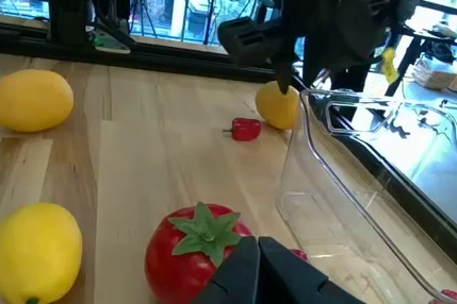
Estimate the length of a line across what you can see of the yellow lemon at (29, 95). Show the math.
Real size: about 5.7 cm
Endpoints: (29, 69), (29, 131)
Size in the image = 131 - 69 = 62 px
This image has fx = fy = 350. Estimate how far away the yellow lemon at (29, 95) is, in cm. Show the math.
Distance = focal length * real size / size in the image = 350 * 5.7 / 62 = 32.2 cm
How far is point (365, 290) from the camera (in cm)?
27.6
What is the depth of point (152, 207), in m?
0.30
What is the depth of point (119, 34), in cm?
53.3
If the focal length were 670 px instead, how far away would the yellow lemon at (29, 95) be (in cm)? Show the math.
Distance = focal length * real size / size in the image = 670 * 5.7 / 62 = 61.6 cm
